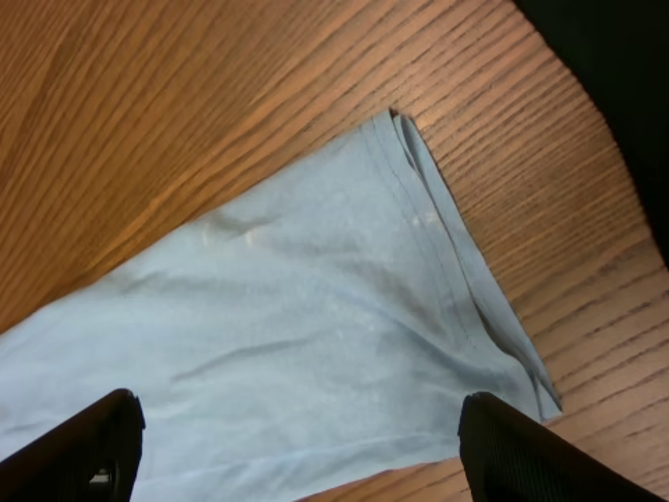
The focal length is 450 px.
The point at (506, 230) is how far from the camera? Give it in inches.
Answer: 8.8 in
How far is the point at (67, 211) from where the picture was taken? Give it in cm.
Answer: 30.5 cm
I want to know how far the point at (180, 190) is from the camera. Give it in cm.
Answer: 27.3 cm
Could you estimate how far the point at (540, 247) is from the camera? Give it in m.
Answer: 0.222 m
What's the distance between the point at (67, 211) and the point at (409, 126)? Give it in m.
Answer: 0.241 m
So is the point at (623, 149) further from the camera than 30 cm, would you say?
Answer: no
